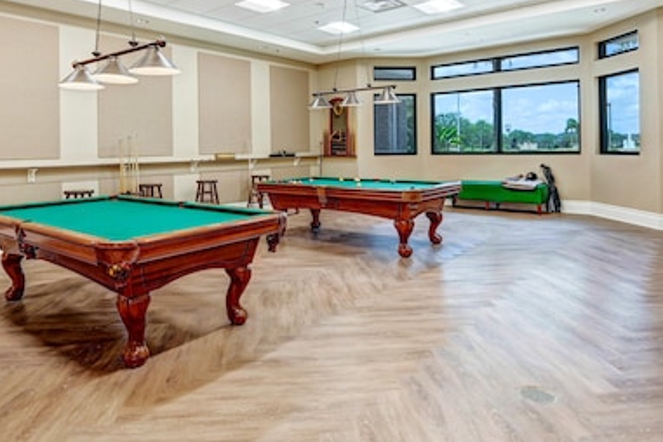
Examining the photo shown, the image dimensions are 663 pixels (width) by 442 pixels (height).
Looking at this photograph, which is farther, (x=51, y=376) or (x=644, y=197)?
(x=644, y=197)

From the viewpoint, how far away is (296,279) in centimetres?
472

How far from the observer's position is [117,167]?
7.16m

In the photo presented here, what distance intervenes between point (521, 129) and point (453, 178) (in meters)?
1.62

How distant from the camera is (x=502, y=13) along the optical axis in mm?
7313

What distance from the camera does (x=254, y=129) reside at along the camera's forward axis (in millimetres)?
9265

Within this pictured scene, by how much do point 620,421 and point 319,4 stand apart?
6079 mm

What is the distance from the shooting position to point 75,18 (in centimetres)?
648

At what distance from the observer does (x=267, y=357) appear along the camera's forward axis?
306 cm

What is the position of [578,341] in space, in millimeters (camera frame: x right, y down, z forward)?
(1547, 744, 3231)

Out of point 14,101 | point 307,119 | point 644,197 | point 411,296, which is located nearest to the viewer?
point 411,296

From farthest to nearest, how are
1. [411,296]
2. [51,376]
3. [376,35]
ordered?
[376,35], [411,296], [51,376]

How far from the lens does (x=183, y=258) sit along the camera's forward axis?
303 centimetres

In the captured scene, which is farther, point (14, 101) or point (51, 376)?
point (14, 101)

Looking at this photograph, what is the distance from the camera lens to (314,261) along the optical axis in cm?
538

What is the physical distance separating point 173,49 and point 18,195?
128 inches

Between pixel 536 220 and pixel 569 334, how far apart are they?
515cm

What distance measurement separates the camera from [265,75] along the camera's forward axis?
30.9ft

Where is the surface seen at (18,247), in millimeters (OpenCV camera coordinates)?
(-2220, 180, 3467)

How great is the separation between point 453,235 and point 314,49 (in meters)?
4.71

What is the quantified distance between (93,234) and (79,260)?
0.57 ft

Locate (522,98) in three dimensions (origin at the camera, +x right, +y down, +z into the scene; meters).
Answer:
(3.63, -2.37, 9.35)

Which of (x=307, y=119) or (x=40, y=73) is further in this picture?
(x=307, y=119)
